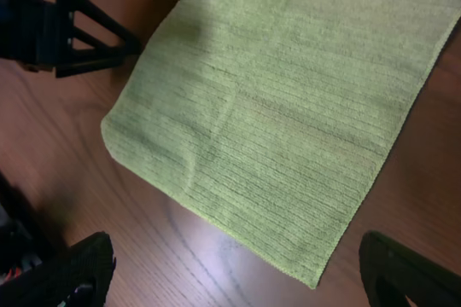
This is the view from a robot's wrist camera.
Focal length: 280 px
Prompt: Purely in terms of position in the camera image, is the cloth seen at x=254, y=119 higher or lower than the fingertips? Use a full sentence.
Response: In the camera image, the cloth seen at x=254, y=119 appears higher than the fingertips.

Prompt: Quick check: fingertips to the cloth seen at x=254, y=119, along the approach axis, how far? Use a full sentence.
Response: Projected onto the approach axis, the distance from the fingertips to the cloth seen at x=254, y=119 comes to 20.4 centimetres.

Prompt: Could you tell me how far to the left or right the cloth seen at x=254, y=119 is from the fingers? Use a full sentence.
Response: Laterally, the cloth seen at x=254, y=119 lies away from the gripper tips by 2.2 centimetres to the right.

